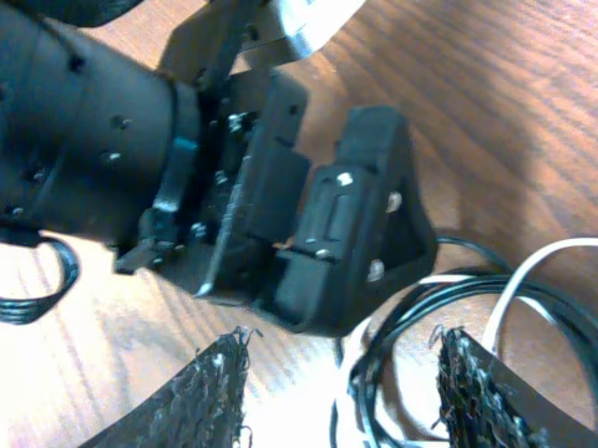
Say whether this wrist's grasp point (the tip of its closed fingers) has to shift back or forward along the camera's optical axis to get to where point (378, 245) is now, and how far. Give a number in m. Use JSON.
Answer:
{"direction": "forward", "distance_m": 0.020}

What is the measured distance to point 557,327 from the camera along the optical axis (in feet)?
0.565

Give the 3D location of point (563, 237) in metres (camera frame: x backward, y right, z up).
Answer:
(-0.184, 0.128, -0.006)

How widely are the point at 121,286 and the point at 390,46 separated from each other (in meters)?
0.243

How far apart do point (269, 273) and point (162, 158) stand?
4.2 cm

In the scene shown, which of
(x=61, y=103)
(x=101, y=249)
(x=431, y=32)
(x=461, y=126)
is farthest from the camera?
(x=101, y=249)

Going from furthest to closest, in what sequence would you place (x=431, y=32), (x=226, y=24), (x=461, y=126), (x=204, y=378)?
1. (x=431, y=32)
2. (x=461, y=126)
3. (x=226, y=24)
4. (x=204, y=378)

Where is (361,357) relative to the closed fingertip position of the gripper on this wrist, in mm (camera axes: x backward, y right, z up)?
(-111, 25, -34)

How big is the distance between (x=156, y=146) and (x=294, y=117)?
37 millimetres

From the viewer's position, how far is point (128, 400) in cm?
26.5

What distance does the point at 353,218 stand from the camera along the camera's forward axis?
107mm

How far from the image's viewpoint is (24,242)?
0.104 metres

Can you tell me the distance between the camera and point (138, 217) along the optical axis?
112mm

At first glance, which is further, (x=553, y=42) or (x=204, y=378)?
(x=553, y=42)

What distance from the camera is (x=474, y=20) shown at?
0.232 m

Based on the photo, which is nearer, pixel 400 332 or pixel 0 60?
pixel 0 60

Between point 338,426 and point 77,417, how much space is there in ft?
0.597

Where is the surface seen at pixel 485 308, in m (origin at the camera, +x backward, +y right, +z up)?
(-0.191, 0.091, -0.041)

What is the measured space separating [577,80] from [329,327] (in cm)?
19.6

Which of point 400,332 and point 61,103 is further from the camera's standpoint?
point 400,332

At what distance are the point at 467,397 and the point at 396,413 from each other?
5.22 inches

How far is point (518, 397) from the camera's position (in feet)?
0.206

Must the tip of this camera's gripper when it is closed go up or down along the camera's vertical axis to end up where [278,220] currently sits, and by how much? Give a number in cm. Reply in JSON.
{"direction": "up", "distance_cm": 3.5}

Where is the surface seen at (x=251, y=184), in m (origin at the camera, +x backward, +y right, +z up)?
(-0.105, -0.012, 0.010)

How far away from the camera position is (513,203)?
0.646ft

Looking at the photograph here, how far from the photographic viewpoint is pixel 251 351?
0.780ft

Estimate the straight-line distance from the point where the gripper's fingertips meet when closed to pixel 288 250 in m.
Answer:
0.035
